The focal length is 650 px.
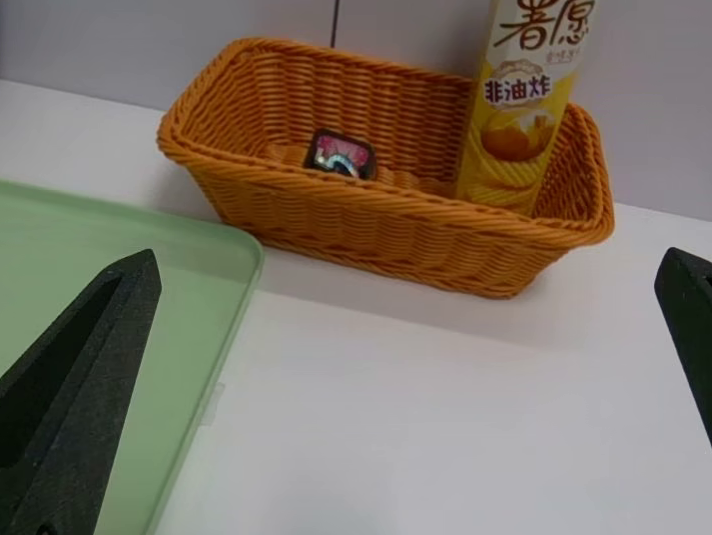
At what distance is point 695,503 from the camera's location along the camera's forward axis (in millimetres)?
355

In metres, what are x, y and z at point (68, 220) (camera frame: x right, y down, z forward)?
(-0.207, -0.033, 0.463)

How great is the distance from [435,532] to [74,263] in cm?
28.8

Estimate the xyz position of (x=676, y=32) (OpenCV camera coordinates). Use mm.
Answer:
(240, -176, 494)

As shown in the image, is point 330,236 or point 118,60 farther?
point 118,60

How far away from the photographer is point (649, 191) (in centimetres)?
57.9

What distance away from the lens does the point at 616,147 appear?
55.8cm

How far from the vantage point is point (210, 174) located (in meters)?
0.402

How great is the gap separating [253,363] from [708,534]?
0.270 meters

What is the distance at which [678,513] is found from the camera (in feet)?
1.141

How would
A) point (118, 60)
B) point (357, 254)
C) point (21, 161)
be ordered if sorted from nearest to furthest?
1. point (357, 254)
2. point (21, 161)
3. point (118, 60)

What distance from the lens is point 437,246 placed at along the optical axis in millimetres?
423

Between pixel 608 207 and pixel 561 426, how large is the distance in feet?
0.459

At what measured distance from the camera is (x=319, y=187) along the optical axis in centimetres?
38.9

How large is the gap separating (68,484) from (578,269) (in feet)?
1.561

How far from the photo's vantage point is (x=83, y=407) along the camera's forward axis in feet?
0.270

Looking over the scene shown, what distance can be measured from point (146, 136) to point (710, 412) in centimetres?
54.3

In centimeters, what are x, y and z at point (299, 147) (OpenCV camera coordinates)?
(-5.0, -10.3, 56.7)

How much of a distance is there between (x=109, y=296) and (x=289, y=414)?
0.275 m

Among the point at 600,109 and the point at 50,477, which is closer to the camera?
the point at 50,477

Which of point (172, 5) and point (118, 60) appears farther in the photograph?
point (118, 60)

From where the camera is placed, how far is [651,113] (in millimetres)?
535

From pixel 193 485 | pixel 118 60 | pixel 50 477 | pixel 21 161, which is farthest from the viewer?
pixel 118 60
